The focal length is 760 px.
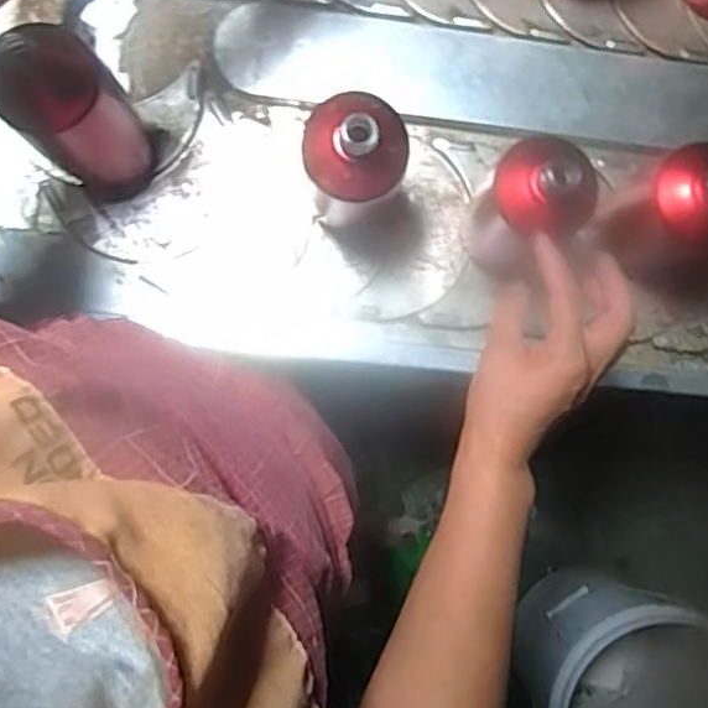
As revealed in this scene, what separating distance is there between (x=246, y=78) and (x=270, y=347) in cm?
25.0

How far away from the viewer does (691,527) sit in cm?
139.9

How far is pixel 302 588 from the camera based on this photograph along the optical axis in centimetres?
35.1

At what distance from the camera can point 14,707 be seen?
0.685ft

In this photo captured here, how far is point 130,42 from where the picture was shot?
73.2 centimetres

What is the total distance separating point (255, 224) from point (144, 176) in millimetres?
108

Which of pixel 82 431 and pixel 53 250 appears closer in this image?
pixel 82 431

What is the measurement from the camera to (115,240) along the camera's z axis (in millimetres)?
711

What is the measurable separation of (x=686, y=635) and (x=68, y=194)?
1.320 m

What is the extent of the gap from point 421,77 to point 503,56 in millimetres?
83

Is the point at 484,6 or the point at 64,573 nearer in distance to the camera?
the point at 64,573

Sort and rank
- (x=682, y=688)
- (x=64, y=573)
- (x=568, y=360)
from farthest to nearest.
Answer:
(x=682, y=688), (x=568, y=360), (x=64, y=573)

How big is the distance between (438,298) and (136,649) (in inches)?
20.52

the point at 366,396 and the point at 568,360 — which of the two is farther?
the point at 366,396

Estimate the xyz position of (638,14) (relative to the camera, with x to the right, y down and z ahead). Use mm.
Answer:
(289, -345, 745)

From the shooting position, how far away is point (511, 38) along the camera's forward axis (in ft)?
2.370

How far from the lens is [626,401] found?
1.386 m

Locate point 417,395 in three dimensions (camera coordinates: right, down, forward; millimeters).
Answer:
(61, 39, 713)

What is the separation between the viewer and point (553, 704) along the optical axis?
1.067 metres

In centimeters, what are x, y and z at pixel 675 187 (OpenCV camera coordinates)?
(24.8, -12.9, 56.6)

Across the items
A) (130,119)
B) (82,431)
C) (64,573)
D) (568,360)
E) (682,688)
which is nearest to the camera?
(64,573)

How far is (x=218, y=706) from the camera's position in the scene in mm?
256

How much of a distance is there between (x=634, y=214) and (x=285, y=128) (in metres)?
0.337
